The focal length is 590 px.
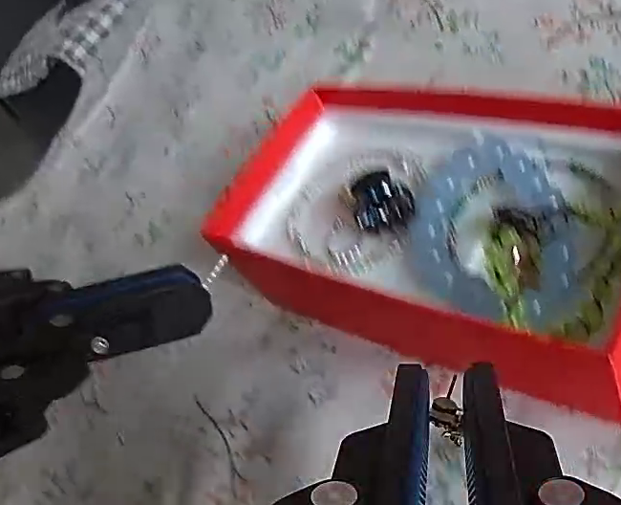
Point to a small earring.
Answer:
(446, 410)

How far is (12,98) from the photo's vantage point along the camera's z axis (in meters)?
1.185

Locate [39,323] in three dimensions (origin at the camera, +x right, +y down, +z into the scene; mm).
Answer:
(-81, 21, 161)

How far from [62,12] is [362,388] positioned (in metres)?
1.070

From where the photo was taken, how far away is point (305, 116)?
0.923 ft

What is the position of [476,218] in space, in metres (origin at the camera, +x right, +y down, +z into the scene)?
(0.060, -0.012, 0.209)

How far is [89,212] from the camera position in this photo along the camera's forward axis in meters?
0.454

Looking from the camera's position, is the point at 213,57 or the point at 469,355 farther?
the point at 213,57

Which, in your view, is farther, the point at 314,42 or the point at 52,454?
the point at 314,42

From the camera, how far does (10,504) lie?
29.1cm

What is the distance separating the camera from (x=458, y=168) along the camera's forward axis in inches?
8.66

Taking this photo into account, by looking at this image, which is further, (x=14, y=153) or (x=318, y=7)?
(x=14, y=153)

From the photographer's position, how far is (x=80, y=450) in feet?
0.959

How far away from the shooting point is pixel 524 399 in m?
0.195

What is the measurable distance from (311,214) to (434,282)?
77mm

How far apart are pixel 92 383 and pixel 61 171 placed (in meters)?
0.325

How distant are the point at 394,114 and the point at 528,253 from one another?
0.105 m

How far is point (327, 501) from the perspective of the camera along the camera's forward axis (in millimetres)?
79
